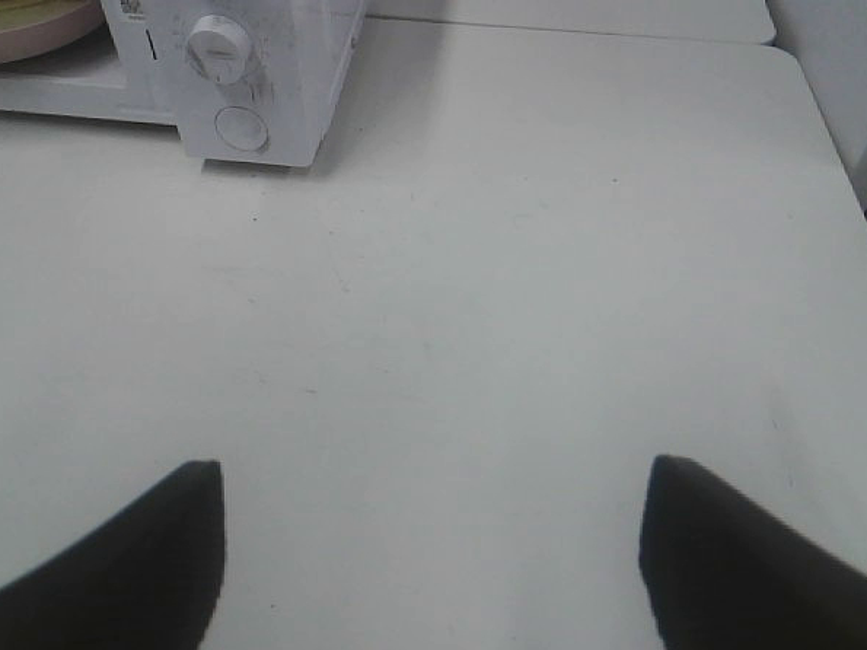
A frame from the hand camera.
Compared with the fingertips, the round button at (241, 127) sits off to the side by 12.4 centimeters left.
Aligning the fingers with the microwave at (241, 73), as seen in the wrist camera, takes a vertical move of 5.4 centimeters up.
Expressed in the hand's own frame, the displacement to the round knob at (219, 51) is 12.1 centimeters left, 6.7 centimeters up and 37.0 centimeters forward.
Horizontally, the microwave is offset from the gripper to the left.
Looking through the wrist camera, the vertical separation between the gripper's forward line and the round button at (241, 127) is 1.8 centimeters up.
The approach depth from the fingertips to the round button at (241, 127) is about 41.6 centimeters.
